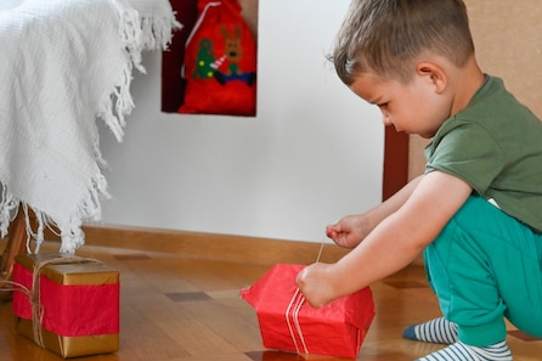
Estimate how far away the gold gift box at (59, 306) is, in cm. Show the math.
Opposite edges: (11, 306), (120, 306)
Actual size ~ 15.0 cm
Size in the image = 120 - 11 = 109 px
Focal length ~ 930 px
Distance from the camera = focal length * actual size / size in the image = 930 * 15.0 / 109 = 128.0 cm
